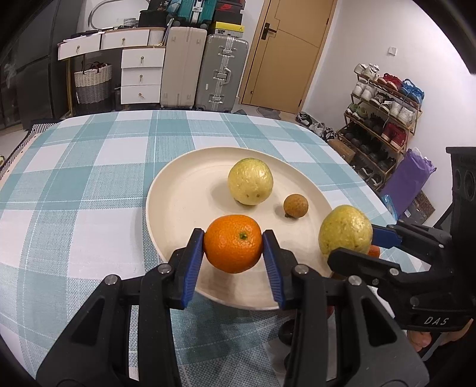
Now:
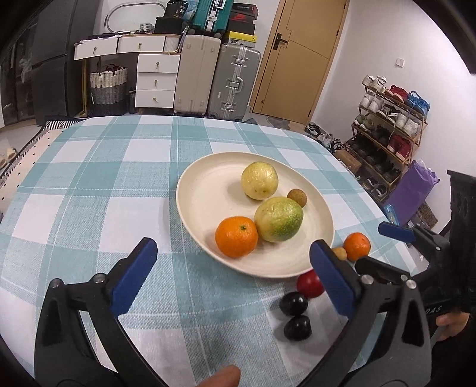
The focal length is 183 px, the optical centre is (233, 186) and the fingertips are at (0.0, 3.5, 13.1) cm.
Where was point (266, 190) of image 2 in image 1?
[260, 193]
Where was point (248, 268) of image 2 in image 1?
[239, 295]
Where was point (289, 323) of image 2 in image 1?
[289, 353]
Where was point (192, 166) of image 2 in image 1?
[170, 166]
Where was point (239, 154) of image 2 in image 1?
[225, 149]
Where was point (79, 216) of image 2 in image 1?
[48, 234]
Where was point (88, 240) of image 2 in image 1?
[56, 264]
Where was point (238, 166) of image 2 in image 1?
[224, 164]
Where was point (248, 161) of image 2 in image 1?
[236, 157]
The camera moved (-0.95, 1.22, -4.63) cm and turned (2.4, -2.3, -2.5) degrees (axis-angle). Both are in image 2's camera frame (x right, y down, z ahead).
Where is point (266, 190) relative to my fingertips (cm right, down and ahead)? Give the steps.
In image 1: (260, 193)
Lens distortion: small
Corrected for the turn = (260, 193) rotated by (-2.4, 2.3, 2.5) degrees = (267, 202)
Parallax in y = 202 - 190 = 12 px
Pixels from centre = 202 - 186 = 16 px
Depth = (focal length * move down - pixels from centre * move ahead) / parallax = (183 * 1.22 - 16 * (-4.63)) / 12 = (223.26 - (-74.08)) / 12 = 297.34 / 12 = 24.8 cm
Right of the camera = (x - centre x) * depth / focal length = (266 - 233) * 24.8 / 183 = 4.5 cm
Down from the camera = (y - centre y) * depth / focal length = (190 - 186) * 24.8 / 183 = 0.5 cm
From the fingertips = (right, down, depth) - fingertips = (4.5, 0.5, 24.8) - (0.0, 3.5, 13.1) = (4.5, -3.0, 11.7) cm
Would closing now pinch that exact spot? no
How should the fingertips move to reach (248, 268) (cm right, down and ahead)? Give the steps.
In image 1: (239, 295)
Lens distortion: too large to triangulate
Depth: about 18.6 cm
Right of the camera: about 1.7 cm
Down from the camera: about 9.0 cm
From the fingertips = (right, down, depth) - fingertips = (1.7, 9.0, 18.6) - (0.0, 3.5, 13.1) = (1.7, 5.5, 5.5) cm
Would closing now pinch that exact spot? no
